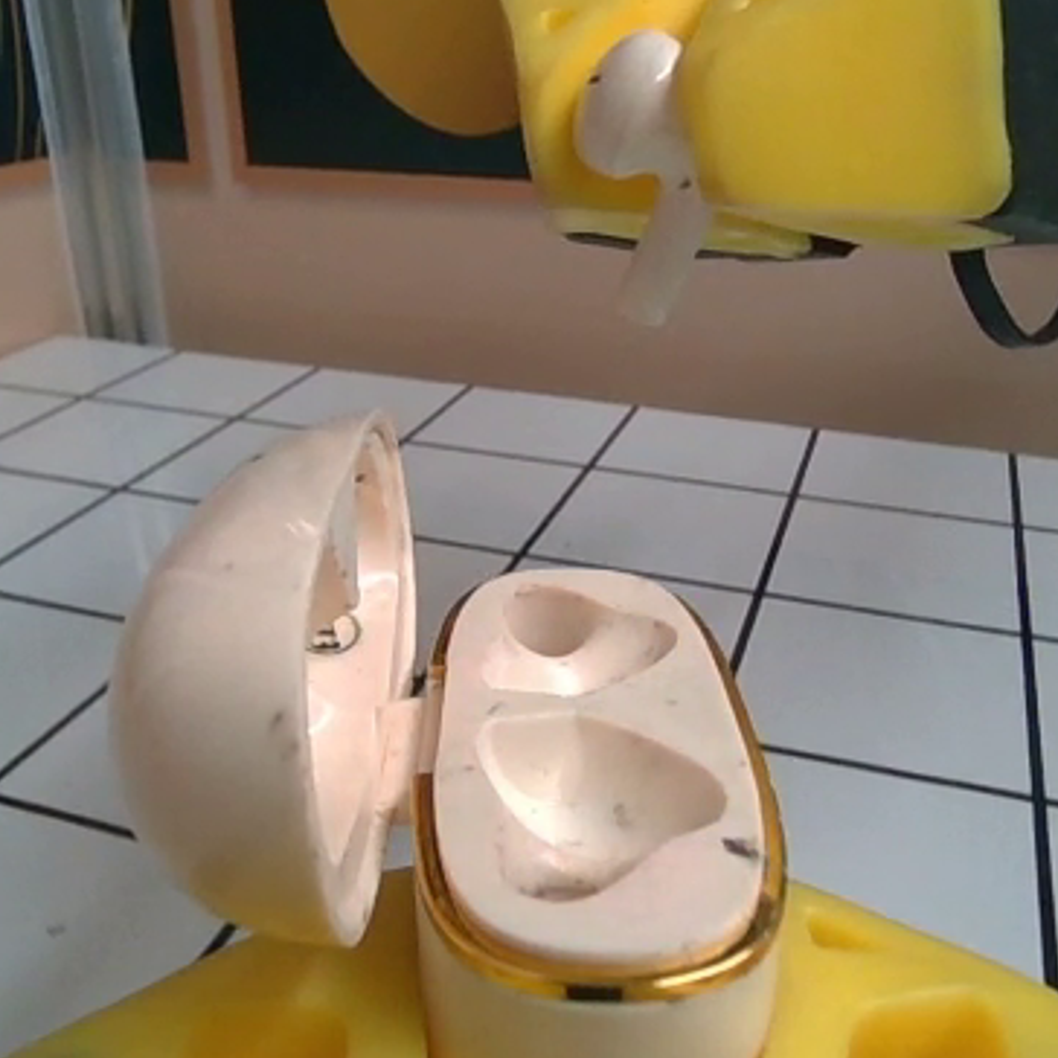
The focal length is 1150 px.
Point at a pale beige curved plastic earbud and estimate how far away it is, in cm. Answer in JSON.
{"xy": [629, 129], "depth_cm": 11.6}
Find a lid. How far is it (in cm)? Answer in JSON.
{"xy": [260, 713], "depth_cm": 5.8}
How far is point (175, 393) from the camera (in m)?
0.660
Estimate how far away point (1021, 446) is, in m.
0.655
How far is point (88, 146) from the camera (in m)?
0.742
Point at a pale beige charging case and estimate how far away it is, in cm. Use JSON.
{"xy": [576, 777], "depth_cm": 7.7}
